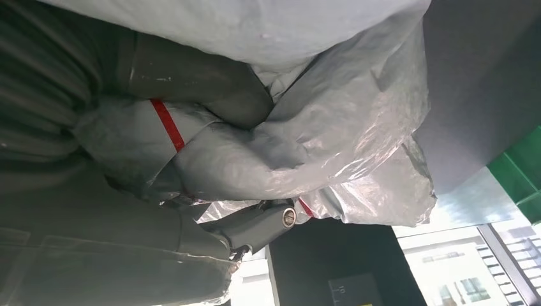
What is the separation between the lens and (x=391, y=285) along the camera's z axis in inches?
10.56

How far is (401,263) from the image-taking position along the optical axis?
282 mm
